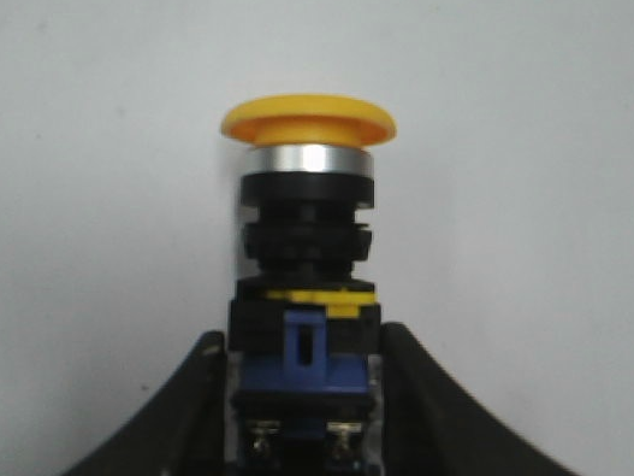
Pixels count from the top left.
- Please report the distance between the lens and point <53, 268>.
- About 0.131 m.
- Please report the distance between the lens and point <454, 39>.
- About 0.153 m.
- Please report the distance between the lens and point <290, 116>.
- About 0.104 m.
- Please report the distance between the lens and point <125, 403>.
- About 0.135 m.
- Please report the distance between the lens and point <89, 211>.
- About 0.133 m.
